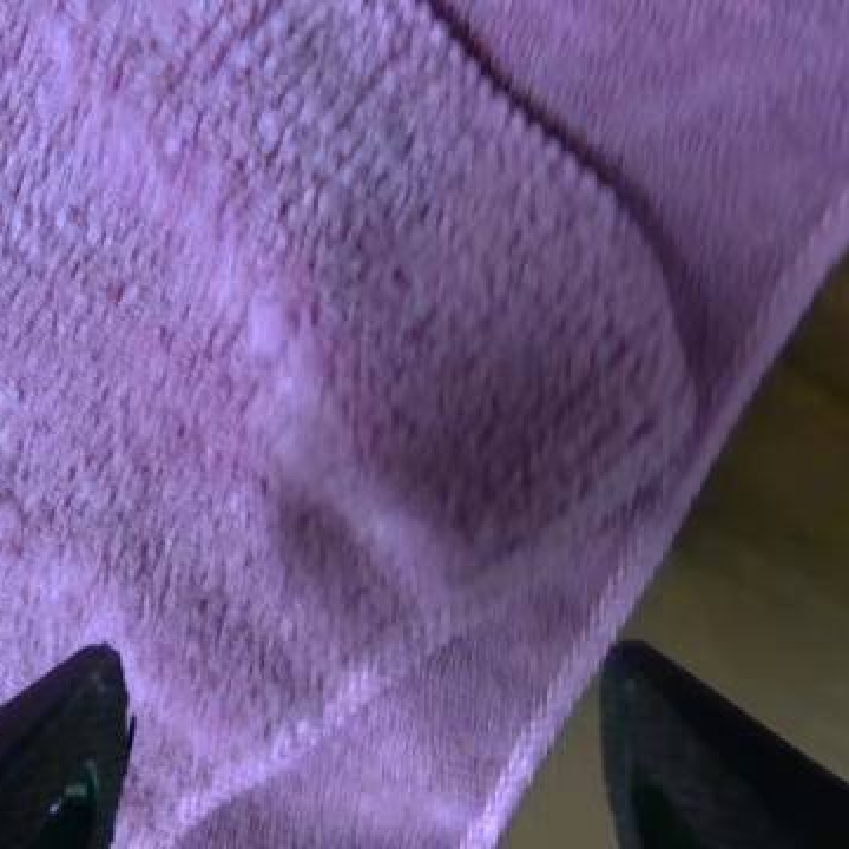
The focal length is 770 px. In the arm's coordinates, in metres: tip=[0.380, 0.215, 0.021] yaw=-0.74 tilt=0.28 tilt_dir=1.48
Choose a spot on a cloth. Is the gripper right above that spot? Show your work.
Cloth: at (201, 328)
Going straight down, the gripper lands at: (386, 597)
Error right in the picture ≈ -0.029 m
Error up in the picture ≈ 0.044 m
Picture right, in the arm's axes = (cos(yaw), sin(yaw)) = (cos(-0.74), sin(-0.74)) = (0.738, -0.674)
Picture up, in the arm's axes = (-sin(yaw), cos(yaw)) = (0.674, 0.738)
Move = error right * picture right + error up * picture up = -0.029 * (0.738, -0.674) + 0.044 * (0.674, 0.738) = (0.008, 0.052) m
Goal = tip + move = (0.380, 0.215) + (0.008, 0.052) = (0.388, 0.267) m
Distance to move = sqrt(0.008^2 + 0.052^2) = 0.053 m
Lined up (within 0.02 m)? 0.053 >= 0.02, so no
